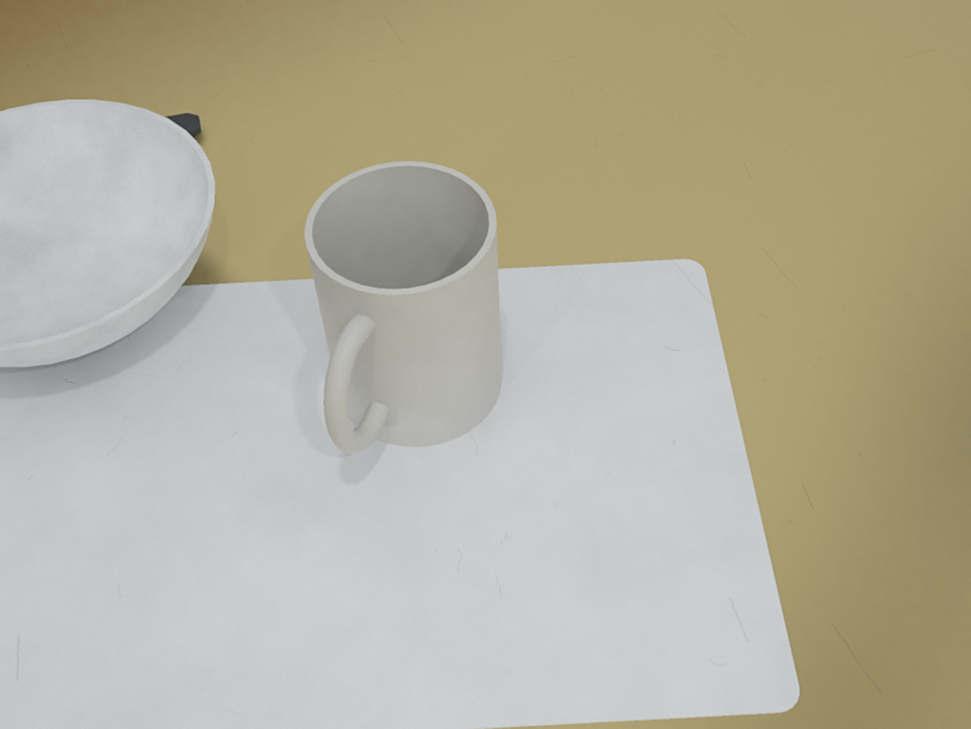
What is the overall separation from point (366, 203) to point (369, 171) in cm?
1.7

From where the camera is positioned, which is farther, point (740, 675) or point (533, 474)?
point (533, 474)

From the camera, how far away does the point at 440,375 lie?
0.50 meters

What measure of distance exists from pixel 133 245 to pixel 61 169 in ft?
0.20

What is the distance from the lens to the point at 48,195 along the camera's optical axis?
0.63 metres

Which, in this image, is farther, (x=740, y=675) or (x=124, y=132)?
(x=124, y=132)

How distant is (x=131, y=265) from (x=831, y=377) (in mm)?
360

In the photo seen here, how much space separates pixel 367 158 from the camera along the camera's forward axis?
66.6cm

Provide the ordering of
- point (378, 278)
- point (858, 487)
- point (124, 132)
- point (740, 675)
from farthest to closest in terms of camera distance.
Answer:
point (124, 132), point (378, 278), point (858, 487), point (740, 675)

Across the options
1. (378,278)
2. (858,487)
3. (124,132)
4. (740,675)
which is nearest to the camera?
(740,675)

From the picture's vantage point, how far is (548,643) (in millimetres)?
469

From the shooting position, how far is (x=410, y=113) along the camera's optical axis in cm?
69.1

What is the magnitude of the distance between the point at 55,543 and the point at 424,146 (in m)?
0.30

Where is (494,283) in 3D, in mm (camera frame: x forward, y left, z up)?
(492, -4, 34)

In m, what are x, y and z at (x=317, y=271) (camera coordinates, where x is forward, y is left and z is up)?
(0.472, 0.068, 0.038)

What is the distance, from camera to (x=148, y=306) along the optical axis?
0.54 m

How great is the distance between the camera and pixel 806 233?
0.61 meters

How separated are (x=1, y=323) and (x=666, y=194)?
355 mm

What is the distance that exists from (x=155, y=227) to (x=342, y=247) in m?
0.15

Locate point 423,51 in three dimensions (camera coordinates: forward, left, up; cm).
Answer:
(72.9, 3.9, 19.6)

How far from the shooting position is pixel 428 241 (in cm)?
53.8

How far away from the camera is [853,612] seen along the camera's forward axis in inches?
18.68
